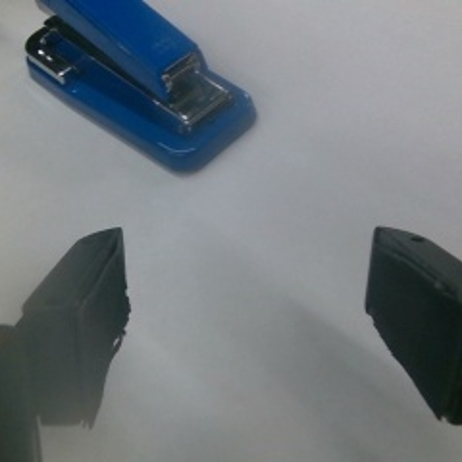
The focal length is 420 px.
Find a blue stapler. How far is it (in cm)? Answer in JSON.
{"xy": [120, 64], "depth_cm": 17.3}
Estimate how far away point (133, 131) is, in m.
0.18
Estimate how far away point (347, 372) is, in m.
0.12
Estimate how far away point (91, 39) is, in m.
0.18
